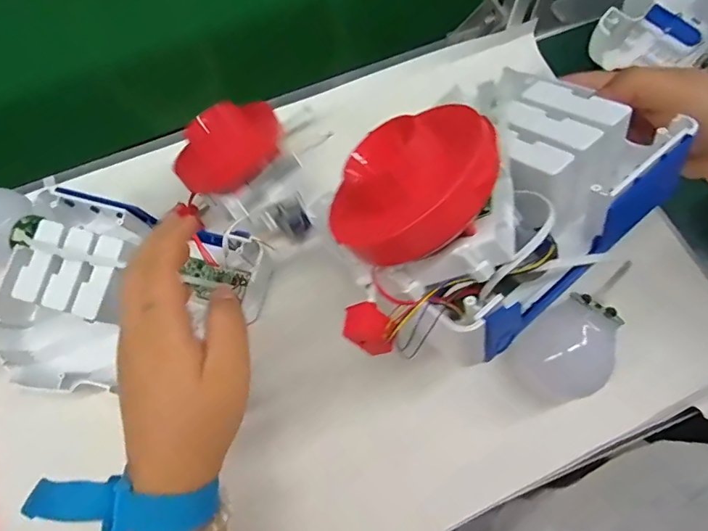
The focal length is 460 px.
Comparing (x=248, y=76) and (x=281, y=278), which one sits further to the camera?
(x=248, y=76)

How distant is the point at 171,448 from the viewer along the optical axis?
0.707 ft

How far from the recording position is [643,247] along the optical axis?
400 millimetres

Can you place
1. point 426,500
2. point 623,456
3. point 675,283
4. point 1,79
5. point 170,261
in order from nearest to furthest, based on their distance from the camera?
1. point 170,261
2. point 623,456
3. point 426,500
4. point 675,283
5. point 1,79

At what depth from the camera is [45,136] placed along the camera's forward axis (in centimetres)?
84.7

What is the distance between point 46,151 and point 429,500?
91.1 cm

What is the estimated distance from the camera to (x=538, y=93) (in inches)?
11.25

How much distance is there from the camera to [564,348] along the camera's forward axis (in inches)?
12.18

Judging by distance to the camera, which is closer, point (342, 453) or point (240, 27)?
point (342, 453)

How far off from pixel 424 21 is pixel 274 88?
0.35m

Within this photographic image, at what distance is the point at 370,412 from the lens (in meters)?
0.36

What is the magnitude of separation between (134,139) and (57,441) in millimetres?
753

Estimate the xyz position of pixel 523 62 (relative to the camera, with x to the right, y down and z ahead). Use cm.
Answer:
(16.2, -19.6, 45.8)

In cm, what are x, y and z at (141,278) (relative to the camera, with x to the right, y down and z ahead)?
(-10.6, 0.6, 22.4)

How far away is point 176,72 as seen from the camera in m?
0.93

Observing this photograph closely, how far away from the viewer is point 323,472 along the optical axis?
336 millimetres

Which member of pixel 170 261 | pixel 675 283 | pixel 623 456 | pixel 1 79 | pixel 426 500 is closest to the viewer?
pixel 170 261

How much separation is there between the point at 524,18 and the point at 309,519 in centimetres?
46.1

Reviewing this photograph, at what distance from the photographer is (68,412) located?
370 millimetres

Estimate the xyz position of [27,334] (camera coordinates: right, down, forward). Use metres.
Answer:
(-0.254, 0.054, 0.346)

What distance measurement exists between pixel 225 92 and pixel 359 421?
0.82 metres

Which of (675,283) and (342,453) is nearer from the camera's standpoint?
(342,453)

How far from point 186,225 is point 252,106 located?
14.7 cm
